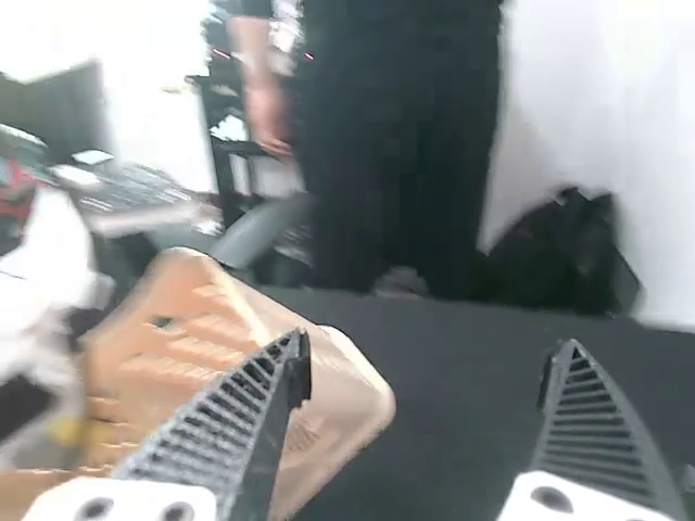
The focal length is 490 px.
**I wonder if the spot at pixel (519, 464) is further away from the camera than the spot at pixel (564, 229).
a. No
b. Yes**
a

**Is distance camera to the spot at pixel (584, 22) smaller than 0.5m?
a. No
b. Yes**
a

**Quick check: how far is the spot at pixel (564, 229) from the spot at pixel (674, 168)?
a. 0.064m
b. 0.223m
c. 0.119m**
b

**Compute the depth of the spot at pixel (542, 81) in camera coordinates.
a. 0.506m
b. 0.251m
c. 1.019m
d. 2.055m**
c

**Estimate how far the spot at pixel (689, 440) lies from the spot at pixel (584, 22) in the physical scene.
a. 0.422m
b. 1.810m
c. 3.747m
d. 0.875m**
d

